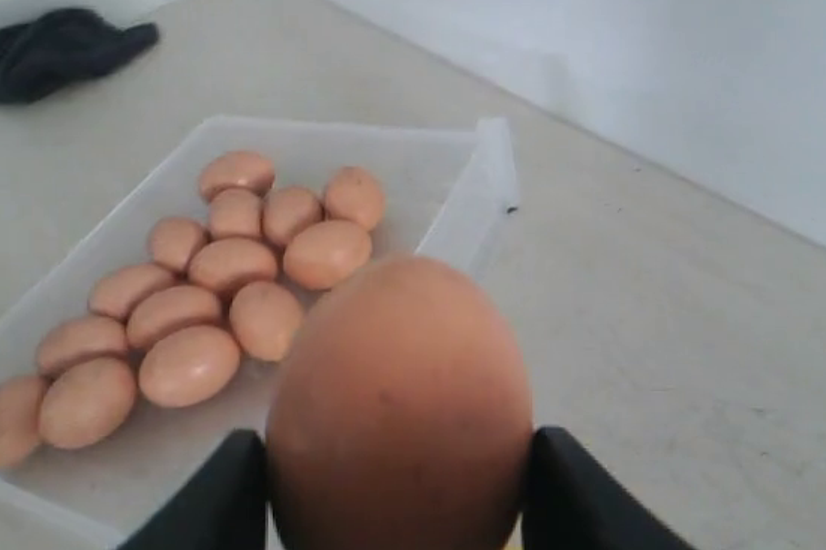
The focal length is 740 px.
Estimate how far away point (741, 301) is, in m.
0.418
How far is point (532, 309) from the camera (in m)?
0.445
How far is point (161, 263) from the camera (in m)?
0.487
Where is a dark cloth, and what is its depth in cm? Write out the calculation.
Position in the image: (51, 50)
Opposite edges: (49, 11), (72, 84)
Size in the image = √((72 − 49)² + (84 − 11)²) = 77 px
Actual size ≈ 8.2 cm
Distance = focal length × actual size / size in the image = 740 × 8.2 / 77 = 78.8 cm
